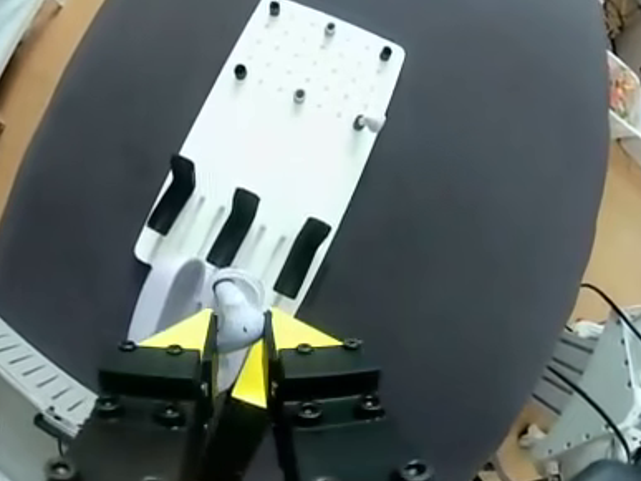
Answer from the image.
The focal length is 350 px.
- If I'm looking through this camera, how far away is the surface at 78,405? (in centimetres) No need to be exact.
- Depth: 27 centimetres.
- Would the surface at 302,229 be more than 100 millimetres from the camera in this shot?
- yes
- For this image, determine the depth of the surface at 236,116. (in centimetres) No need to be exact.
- 30 centimetres or so.
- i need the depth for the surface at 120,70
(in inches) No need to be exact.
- 11 inches from the camera.
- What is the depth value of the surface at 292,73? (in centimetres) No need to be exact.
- That's 30 centimetres.
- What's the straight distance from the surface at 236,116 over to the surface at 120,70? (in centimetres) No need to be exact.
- They're about 14 centimetres apart.
